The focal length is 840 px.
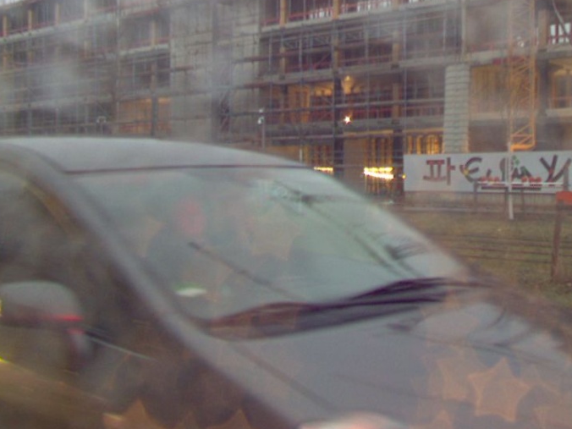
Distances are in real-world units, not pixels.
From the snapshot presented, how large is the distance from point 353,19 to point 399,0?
4.11 meters

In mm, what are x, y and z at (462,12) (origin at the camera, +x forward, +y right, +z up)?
(52137, 11212, 12400)

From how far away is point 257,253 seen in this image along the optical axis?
13.4ft

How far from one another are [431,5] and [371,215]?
52732 millimetres

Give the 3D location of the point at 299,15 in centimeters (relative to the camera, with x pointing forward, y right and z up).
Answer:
(6826, 114, 1583)

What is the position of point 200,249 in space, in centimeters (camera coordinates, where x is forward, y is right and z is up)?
(400, -39, -15)

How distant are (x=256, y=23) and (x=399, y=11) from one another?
45.8 ft

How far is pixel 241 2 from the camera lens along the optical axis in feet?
218

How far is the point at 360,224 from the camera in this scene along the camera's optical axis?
3523 mm

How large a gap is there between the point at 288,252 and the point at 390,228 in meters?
0.70

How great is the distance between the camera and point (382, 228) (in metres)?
3.45

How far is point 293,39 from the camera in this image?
63.4m

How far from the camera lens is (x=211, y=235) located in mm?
4032

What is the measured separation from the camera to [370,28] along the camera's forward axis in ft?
193

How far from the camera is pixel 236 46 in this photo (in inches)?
2638

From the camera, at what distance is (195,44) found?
70.7m
